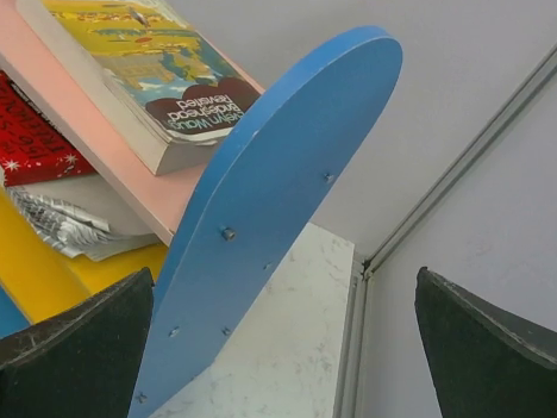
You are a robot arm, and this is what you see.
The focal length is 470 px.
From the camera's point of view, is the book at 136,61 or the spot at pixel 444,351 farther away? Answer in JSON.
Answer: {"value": "book at 136,61"}
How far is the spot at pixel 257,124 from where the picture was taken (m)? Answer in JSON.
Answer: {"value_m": 0.235}
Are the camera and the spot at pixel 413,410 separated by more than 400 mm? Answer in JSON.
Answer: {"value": true}
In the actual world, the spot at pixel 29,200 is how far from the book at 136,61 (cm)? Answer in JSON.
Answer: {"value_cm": 14.4}
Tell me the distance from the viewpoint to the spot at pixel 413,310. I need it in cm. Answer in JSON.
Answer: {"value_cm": 77.6}
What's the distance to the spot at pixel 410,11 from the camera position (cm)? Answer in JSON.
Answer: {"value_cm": 71.7}
